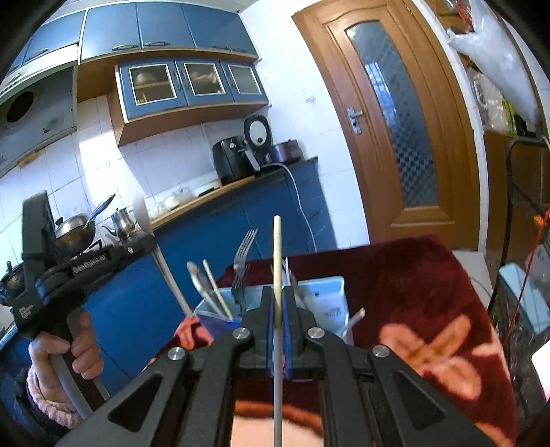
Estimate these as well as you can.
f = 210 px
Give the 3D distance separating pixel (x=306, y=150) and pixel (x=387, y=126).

63.7 centimeters or so.

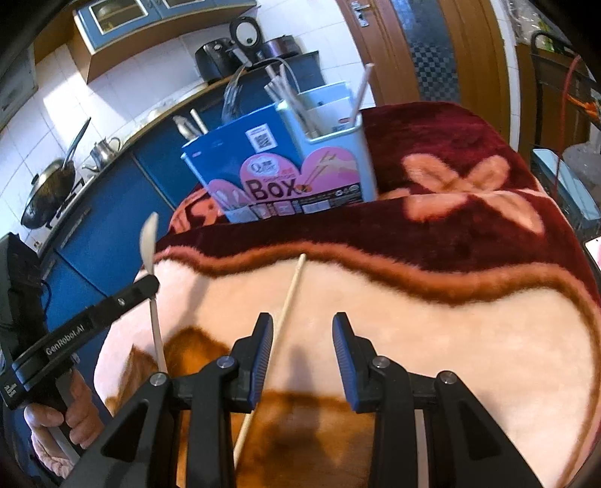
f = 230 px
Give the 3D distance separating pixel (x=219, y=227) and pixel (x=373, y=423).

26.9 centimeters or so.

